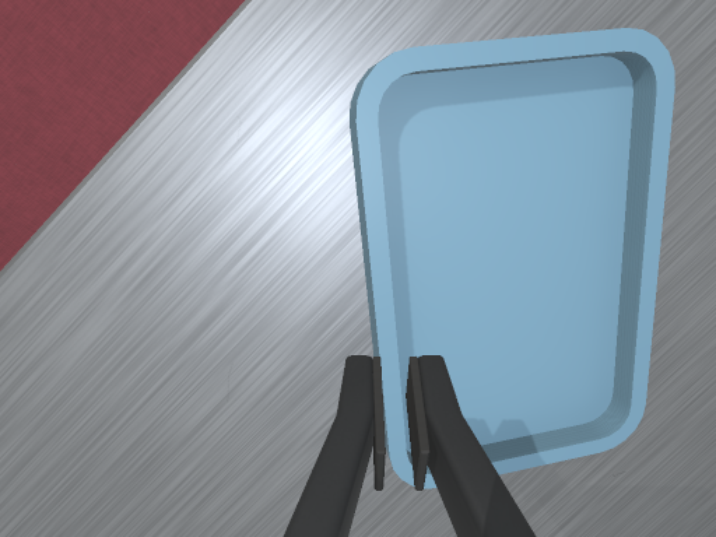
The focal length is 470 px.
measured depth of the tray at (516, 234): 20.5 centimeters
viewer distance to the surface at (411, 0): 17.4 centimeters
the surface at (379, 383) depth: 12.0 centimeters
additional distance the surface at (336, 386) beyond the surface at (84, 237): 3.6 centimeters
the surface at (6, 158) depth from viewpoint: 79.8 centimeters
distance from the tray at (516, 234) to the surface at (379, 383): 11.4 centimeters
distance from the surface at (6, 158) to the surface at (84, 237): 80.7 centimeters
